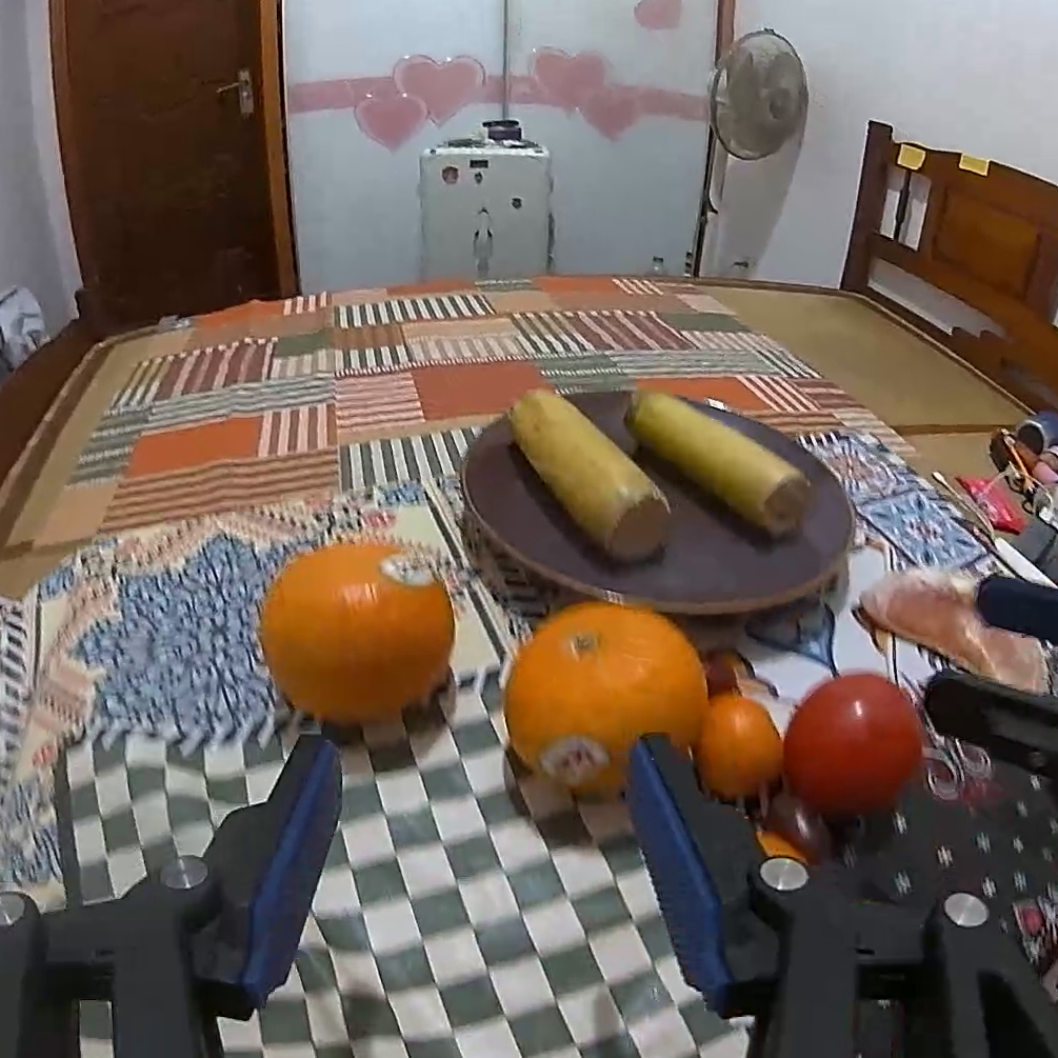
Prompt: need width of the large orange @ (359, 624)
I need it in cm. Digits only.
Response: 6.4

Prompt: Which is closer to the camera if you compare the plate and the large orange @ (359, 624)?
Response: large orange

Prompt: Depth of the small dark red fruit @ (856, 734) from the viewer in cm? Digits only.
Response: 16.7

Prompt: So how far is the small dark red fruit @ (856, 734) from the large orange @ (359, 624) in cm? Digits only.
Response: 15.5

